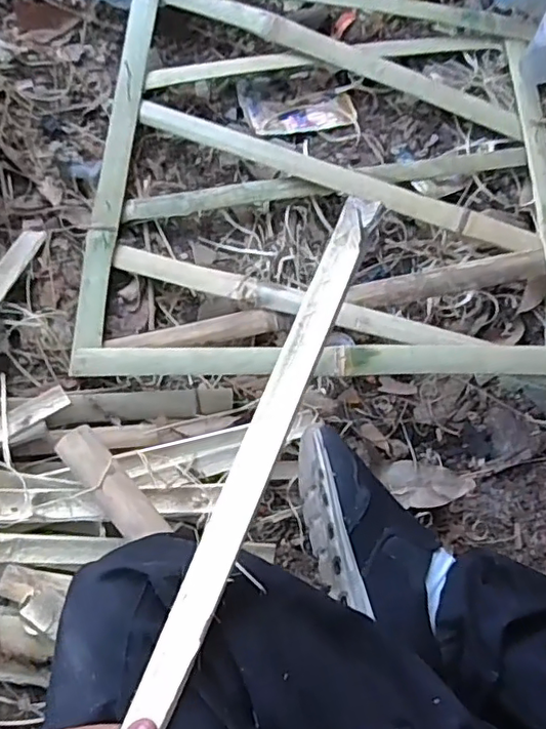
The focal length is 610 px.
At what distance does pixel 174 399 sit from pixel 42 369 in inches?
5.64

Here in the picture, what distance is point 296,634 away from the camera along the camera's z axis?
393mm

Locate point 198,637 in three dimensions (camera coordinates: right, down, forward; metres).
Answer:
(-0.047, 0.170, 0.357)

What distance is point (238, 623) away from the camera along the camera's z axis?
37.1 centimetres

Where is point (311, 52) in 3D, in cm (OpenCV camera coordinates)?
(4.4, -35.9, 78.3)

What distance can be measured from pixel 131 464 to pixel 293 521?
0.565 ft

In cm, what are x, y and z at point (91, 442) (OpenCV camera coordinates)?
(-16.3, 7.1, 53.6)

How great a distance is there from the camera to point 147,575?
0.38m

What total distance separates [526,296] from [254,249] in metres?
0.30

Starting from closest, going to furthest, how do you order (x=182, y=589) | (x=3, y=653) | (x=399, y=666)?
(x=182, y=589) → (x=399, y=666) → (x=3, y=653)

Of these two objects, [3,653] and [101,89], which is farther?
[101,89]

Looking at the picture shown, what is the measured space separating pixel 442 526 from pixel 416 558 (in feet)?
0.35

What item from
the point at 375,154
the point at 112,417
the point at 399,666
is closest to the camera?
the point at 399,666

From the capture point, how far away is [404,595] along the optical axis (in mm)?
497

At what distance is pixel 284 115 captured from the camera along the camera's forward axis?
30.76 inches

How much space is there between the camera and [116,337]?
2.117ft

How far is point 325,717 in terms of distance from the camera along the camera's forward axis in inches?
14.46

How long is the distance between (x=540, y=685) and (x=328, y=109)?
66.5 centimetres

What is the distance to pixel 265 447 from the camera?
1.288 feet

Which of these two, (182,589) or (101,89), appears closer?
(182,589)

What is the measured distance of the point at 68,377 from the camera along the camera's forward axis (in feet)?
2.07

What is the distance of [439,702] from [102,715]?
0.788 feet

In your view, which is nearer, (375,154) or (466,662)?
(466,662)
